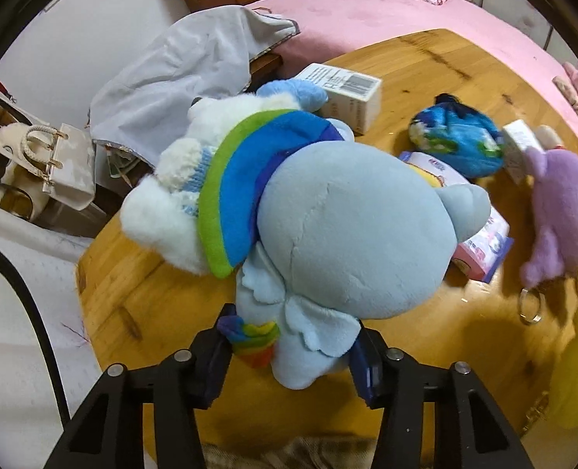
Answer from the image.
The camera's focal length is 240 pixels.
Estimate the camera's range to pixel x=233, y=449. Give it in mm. Estimated at 108 mm.
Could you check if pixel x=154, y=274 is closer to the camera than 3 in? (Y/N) N
